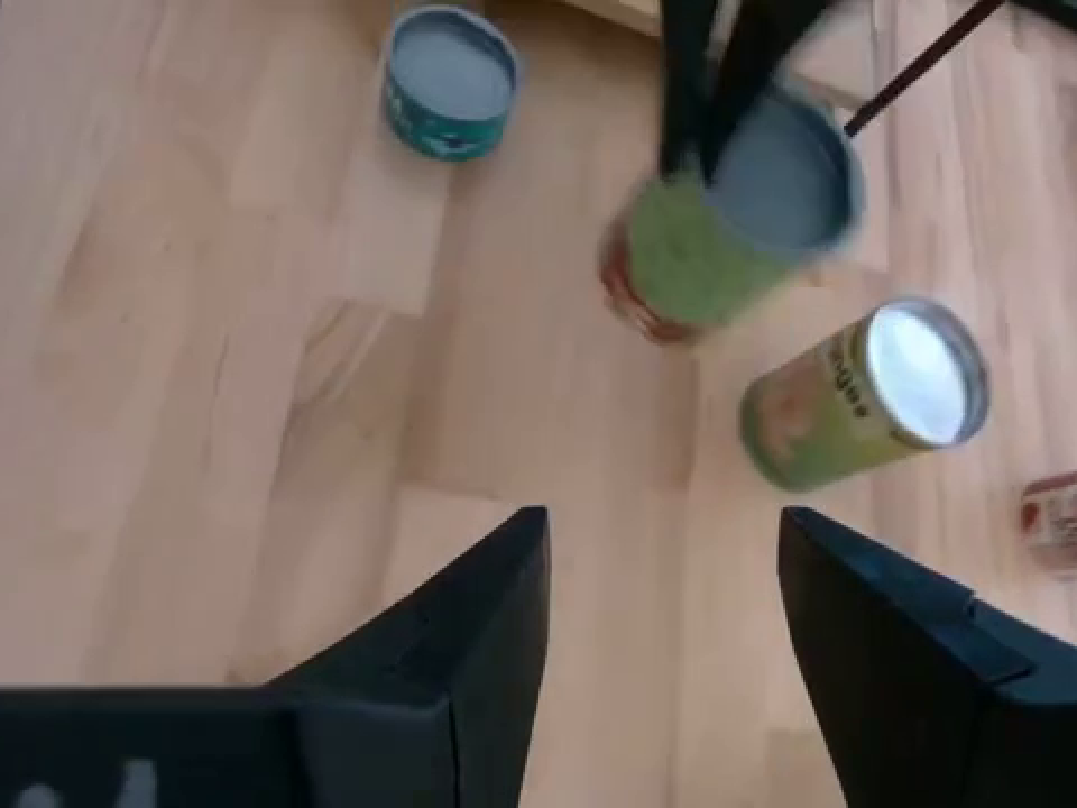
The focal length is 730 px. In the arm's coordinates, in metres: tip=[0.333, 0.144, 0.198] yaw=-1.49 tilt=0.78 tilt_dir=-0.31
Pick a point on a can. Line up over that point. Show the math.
Can: at (876, 400)
Where the gripper would land: (447, 621)
Error right in the picture ≈ 0.151 m
Error up in the picture ≈ 0.084 m
Picture right, in the arm's axes = (cos(yaw), sin(yaw)) = (cos(-1.49), sin(-1.49)) = (0.081, -0.997)
Picture up, in the arm's axes = (-sin(yaw), cos(yaw)) = (0.997, 0.081)
Move = error right * picture right + error up * picture up = 0.151 * (0.081, -0.997) + 0.084 * (0.997, 0.081) = (0.096, -0.144) m
New position = tip + move = (0.333, 0.144) + (0.096, -0.144) = (0.429, 0.000) m
Distance to move = sqrt(0.096^2 + (-0.144)^2) = 0.173 m
Already lined up (within 0.02 m)? 0.173 >= 0.02, so no
